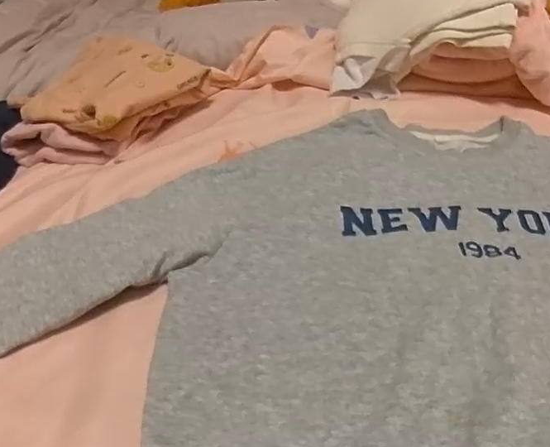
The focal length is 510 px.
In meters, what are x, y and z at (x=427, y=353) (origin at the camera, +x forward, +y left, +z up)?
(0.284, -0.090, -0.074)

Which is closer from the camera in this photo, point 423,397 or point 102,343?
point 423,397

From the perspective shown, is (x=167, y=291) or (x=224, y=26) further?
(x=224, y=26)

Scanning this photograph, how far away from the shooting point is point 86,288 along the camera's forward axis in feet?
1.20

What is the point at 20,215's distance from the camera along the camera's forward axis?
0.48 m

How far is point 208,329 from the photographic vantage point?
0.32 m

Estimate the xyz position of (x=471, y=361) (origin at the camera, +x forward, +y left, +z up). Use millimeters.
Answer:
(274, -115, -77)

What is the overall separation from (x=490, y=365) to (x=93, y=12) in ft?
3.40

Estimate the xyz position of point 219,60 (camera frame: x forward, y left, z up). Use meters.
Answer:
(0.682, 0.078, 0.230)

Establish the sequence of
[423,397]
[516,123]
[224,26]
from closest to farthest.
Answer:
[423,397] → [516,123] → [224,26]

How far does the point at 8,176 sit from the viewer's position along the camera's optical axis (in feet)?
1.83

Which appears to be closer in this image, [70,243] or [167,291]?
[167,291]

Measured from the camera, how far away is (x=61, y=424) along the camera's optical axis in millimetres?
277

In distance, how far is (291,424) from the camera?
252 mm

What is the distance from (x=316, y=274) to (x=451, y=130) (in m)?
0.28

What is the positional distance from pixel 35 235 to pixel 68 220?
0.03 metres

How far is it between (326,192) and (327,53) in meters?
0.29

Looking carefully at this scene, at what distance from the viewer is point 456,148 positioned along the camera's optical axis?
1.622ft

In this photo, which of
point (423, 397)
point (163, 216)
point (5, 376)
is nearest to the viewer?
point (423, 397)

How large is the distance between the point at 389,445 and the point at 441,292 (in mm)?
125

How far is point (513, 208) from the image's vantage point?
0.40m

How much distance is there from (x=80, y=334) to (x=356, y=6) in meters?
0.54

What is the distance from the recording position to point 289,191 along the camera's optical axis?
443mm
